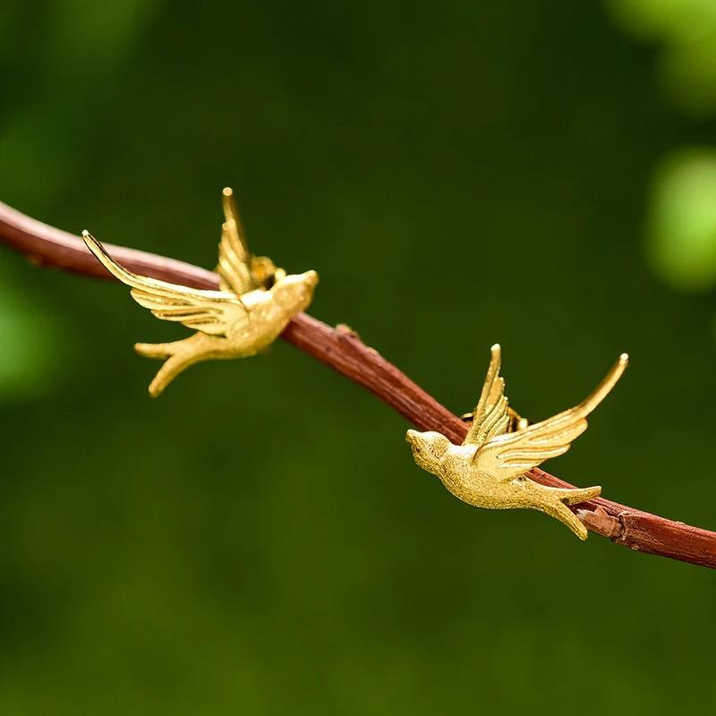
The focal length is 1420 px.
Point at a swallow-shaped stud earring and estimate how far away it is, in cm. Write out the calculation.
Position in the image: (222, 309)
Opposite edges: (141, 305), (315, 285)
Span in pixels = √((315 - 141)² + (305 - 285)²) = 175 px
Physical span ≈ 1.2 cm
Depth = focal length × physical span / span in pixels = 1420 × 1.2 / 175 = 9.7 cm
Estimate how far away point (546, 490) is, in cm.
9.5
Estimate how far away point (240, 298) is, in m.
0.101
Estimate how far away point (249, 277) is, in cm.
10.3
